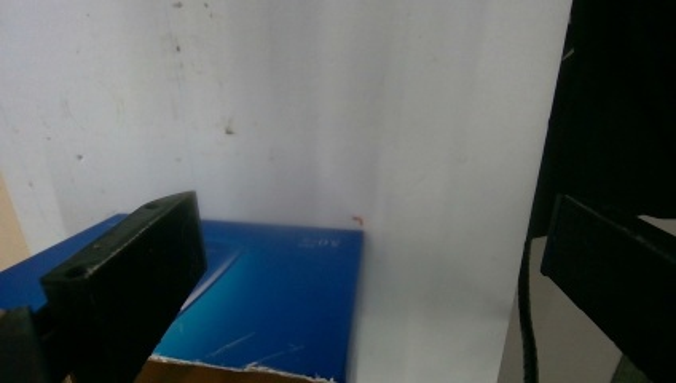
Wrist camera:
Please determine how far apart the spot at (185,34) and the spot at (77,74) are. [inches] Round it. Just the number.
4

Which of these is closer to the viewer: the spot at (129,347) or the spot at (77,74)?
spot at (129,347)

Roughly how far is the spot at (129,347) from the spot at (503,149) in the actual scene? [inches] Round it. Just the number.
11

What's the depth of the spot at (310,185) in this frame? [inches] Round it. Just the number.
12

Based on this photo, what's the distance between the spot at (310,185) and the spot at (359,125)? [inches] Round it. Just the number.
3

Compute the depth of the spot at (185,34) in camera coordinates. [inches] Round it. Just the number.
11

Distance of the spot at (503,149) from the lens? [inches] Round it. Just the number.
11

In this picture, how far from the camera is the spot at (313,177)? [inches] Round it. Just the number.
12

